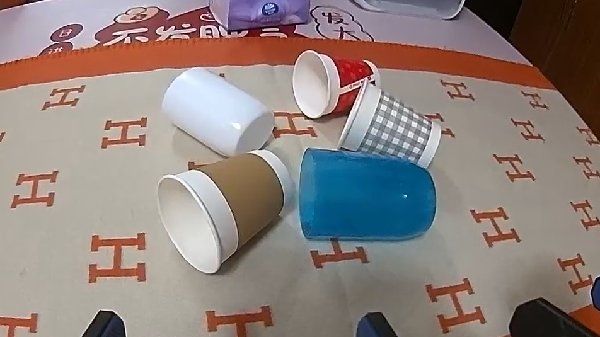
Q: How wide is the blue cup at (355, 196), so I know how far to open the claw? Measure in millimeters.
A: 68 millimeters wide.
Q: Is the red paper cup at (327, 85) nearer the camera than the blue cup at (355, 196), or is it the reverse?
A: Going with the blue cup.
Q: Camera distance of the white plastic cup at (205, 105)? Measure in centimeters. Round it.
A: Roughly 34 centimeters from the viewpoint.
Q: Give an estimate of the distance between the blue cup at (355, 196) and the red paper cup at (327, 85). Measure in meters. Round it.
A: I get 0.15 meters.
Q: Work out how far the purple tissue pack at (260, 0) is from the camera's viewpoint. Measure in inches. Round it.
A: The camera is 21 inches from the purple tissue pack at (260, 0).
